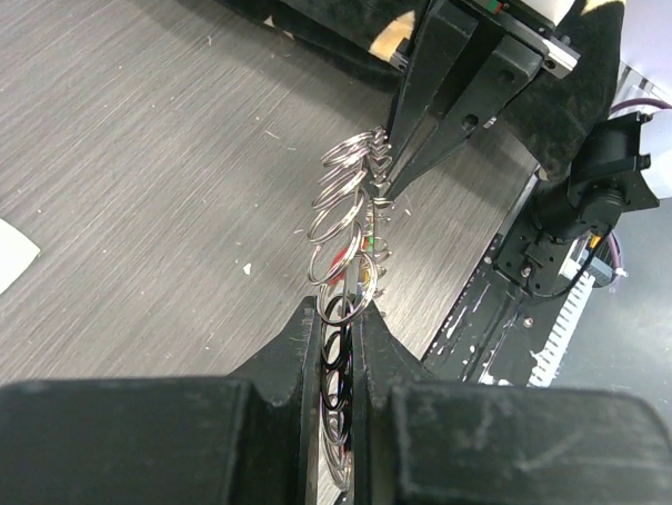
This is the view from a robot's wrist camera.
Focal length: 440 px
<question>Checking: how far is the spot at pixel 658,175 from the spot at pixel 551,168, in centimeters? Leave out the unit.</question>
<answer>8.2</answer>
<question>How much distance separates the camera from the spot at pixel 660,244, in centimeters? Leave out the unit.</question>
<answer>54.6</answer>
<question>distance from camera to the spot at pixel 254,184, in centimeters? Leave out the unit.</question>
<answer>45.5</answer>
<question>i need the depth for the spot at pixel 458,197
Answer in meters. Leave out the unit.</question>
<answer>0.503</answer>
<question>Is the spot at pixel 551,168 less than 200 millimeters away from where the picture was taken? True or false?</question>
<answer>false</answer>
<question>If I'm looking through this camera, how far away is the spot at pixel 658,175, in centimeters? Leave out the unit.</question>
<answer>36.0</answer>
